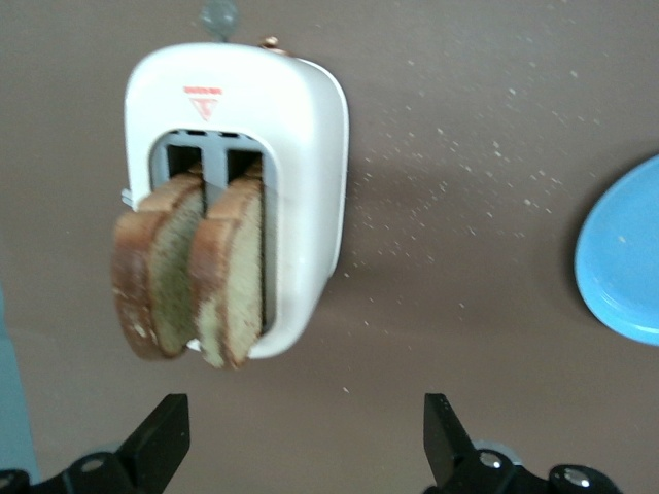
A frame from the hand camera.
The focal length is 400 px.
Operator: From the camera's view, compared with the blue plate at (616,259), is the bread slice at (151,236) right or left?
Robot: Left.
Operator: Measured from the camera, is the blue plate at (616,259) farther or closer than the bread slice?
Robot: Farther.
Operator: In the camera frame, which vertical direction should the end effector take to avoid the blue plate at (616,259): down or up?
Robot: Down.
